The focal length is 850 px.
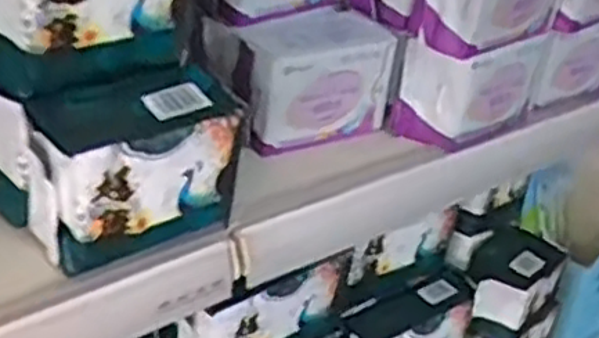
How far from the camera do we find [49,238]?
0.48 meters

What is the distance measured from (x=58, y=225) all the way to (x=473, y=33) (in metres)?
0.30

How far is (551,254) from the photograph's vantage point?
814 millimetres

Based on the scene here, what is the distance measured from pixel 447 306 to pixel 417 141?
214mm

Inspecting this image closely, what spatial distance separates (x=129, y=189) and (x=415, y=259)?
38.7 centimetres

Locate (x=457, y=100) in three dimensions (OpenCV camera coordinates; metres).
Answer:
(0.116, -0.050, 0.633)

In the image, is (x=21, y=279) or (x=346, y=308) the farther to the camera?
(x=346, y=308)

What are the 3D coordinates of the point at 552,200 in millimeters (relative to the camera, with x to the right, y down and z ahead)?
(277, 34, 940)

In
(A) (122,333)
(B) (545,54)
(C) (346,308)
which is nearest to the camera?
(A) (122,333)

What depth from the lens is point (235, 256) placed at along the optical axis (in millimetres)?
529

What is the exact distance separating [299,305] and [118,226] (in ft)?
0.80

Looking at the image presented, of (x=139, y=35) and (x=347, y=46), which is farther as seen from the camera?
(x=347, y=46)

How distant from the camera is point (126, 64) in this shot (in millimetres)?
471

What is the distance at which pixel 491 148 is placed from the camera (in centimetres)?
67.3

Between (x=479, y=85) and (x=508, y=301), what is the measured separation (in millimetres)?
239

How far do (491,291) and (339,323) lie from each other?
0.15m

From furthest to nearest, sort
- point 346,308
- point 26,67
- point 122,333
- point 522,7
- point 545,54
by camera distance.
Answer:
1. point 346,308
2. point 545,54
3. point 522,7
4. point 122,333
5. point 26,67

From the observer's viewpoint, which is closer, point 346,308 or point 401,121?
point 401,121

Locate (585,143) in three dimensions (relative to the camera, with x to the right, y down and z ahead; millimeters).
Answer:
(278, -25, 838)

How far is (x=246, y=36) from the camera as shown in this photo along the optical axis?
591 mm

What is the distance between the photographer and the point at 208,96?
19.00 inches

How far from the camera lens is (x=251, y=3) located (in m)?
0.61

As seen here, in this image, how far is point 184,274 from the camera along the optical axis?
0.52m
